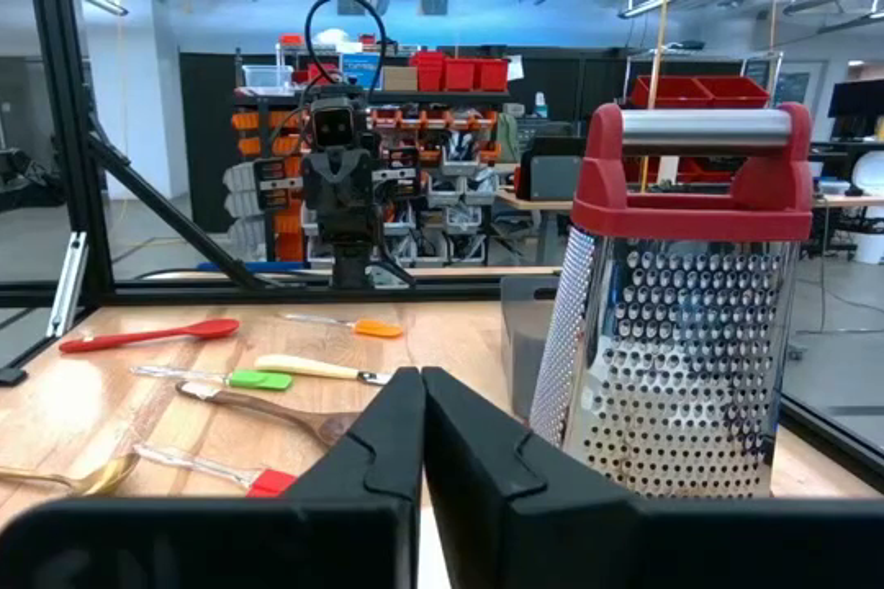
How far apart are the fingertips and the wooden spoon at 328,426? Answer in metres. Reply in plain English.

Straight-line range from the fingertips to the wooden spoon at 328,426: 0.349 m.

